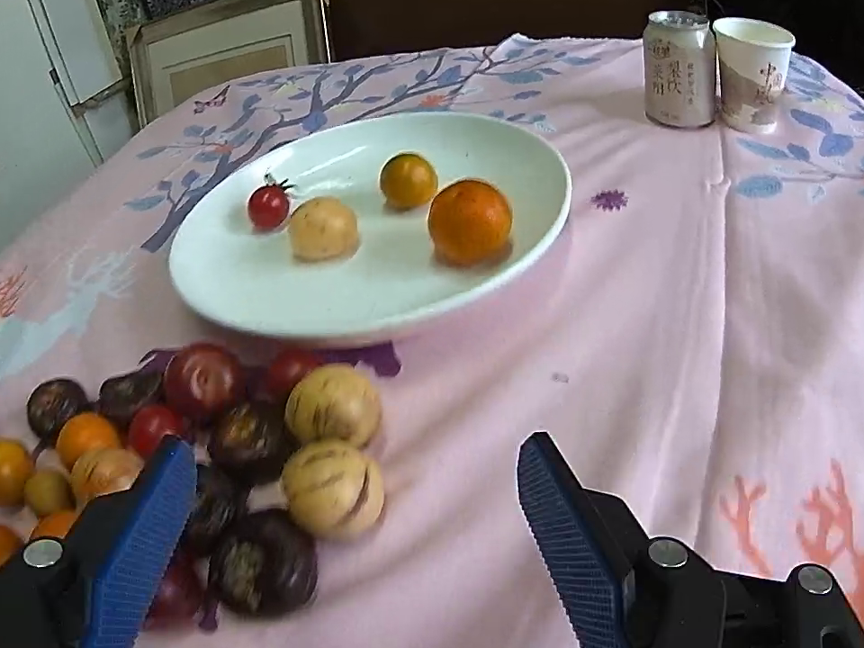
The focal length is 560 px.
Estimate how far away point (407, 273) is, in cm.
31.9
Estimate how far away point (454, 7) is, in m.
1.109
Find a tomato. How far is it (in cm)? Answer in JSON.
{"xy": [142, 427], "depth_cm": 24.8}
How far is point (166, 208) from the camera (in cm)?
48.8
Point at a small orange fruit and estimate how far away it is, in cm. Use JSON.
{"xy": [468, 224], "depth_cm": 29.4}
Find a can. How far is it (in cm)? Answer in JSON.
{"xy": [678, 37], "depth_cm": 34.6}
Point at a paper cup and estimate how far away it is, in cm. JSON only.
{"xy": [752, 49], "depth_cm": 30.9}
